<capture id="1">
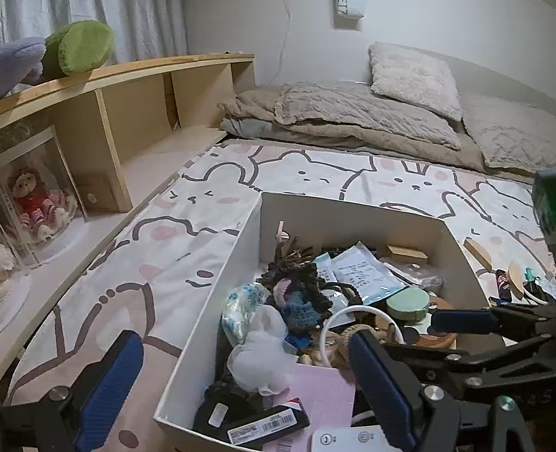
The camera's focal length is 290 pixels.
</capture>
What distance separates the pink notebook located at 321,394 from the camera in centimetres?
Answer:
roughly 19.6 cm
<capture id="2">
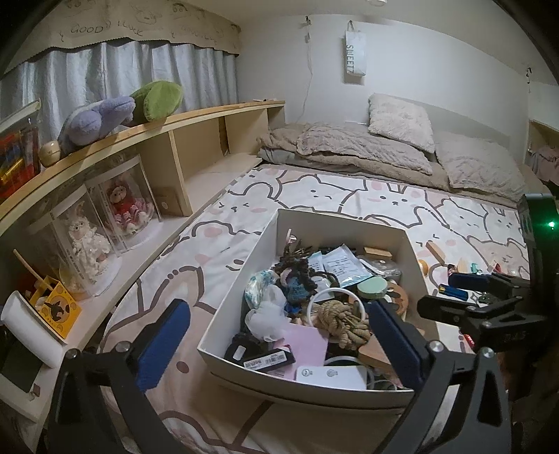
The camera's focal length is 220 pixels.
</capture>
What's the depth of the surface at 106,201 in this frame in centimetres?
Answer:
roughly 39.7 cm
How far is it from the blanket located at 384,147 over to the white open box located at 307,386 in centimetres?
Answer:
roughly 103.6 cm
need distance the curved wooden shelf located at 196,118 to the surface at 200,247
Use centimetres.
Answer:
roughly 35.7 cm
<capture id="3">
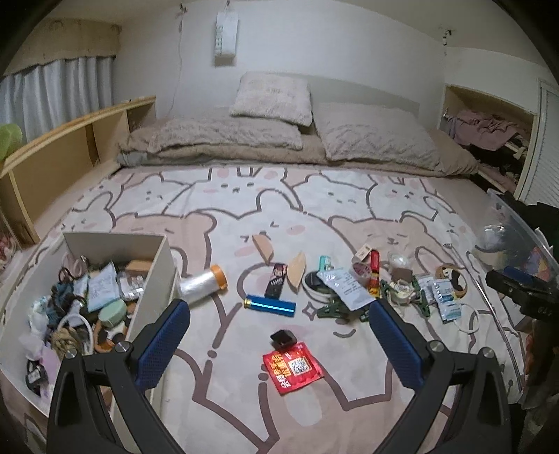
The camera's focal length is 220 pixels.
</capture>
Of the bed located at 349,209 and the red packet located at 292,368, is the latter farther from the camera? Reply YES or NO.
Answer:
NO
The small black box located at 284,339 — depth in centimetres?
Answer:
roughly 27.4 cm
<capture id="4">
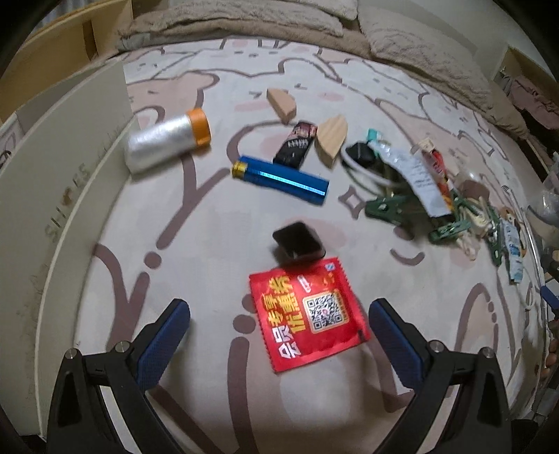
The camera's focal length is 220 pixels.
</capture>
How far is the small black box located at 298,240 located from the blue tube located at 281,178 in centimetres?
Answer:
roughly 6.6 cm
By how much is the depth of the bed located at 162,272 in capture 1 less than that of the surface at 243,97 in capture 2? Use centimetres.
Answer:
86.3 cm
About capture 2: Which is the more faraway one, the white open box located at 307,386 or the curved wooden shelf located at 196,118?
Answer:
the curved wooden shelf
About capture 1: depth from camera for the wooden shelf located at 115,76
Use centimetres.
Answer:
roughly 40.5 cm
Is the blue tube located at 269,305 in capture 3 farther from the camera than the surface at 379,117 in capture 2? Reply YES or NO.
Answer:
NO
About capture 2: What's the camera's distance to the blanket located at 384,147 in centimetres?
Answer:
roughly 86.9 cm
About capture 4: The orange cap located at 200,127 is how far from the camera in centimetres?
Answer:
roughly 17.4 cm
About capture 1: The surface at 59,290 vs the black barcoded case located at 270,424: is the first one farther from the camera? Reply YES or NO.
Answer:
YES
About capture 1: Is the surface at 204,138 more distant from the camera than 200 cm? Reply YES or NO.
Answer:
NO
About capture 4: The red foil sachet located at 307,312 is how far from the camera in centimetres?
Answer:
roughly 12.8 cm
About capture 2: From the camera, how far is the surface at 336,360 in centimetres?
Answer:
roughly 22.9 cm
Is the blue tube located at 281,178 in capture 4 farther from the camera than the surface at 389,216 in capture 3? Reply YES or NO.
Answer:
NO
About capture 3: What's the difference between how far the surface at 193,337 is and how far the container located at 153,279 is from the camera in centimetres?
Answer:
roughly 3.9 cm
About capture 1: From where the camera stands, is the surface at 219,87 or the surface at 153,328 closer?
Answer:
the surface at 153,328
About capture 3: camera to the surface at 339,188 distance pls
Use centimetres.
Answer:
roughly 68.3 cm
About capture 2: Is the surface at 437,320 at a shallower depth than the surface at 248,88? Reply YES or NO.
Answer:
YES
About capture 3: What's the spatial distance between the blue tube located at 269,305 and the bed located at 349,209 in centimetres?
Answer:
roughly 39.0 cm
